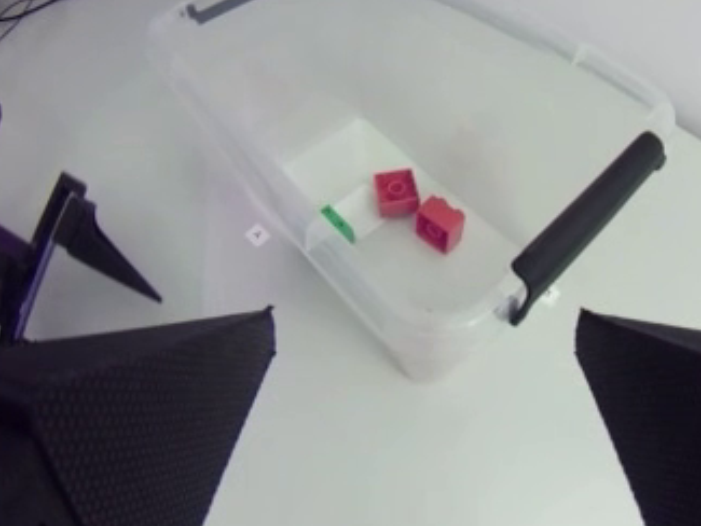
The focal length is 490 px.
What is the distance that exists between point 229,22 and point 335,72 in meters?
0.118

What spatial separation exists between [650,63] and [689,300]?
0.262 meters

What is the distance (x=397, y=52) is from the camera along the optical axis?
1.176 feet

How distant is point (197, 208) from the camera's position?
1.381 feet

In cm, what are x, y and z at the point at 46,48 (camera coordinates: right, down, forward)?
(-48.9, -30.4, 60.3)

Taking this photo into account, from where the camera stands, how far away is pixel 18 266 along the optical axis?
10.24 inches

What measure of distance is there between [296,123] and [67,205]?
22.0 centimetres

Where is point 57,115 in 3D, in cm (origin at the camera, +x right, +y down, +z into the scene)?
(-37.3, -16.5, 51.4)

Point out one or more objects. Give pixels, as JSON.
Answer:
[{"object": "clear plastic container", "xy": [484, 18]}]

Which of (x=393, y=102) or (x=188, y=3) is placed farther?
(x=393, y=102)

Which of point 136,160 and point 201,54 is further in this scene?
point 136,160

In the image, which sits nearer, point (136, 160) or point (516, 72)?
point (516, 72)

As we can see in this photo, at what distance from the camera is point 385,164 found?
16.75 inches

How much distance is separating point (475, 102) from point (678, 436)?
0.302m

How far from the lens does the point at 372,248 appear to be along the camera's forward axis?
0.384m

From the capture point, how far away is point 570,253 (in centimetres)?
16.9

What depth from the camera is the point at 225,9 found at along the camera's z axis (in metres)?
0.306

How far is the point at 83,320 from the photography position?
0.375 m
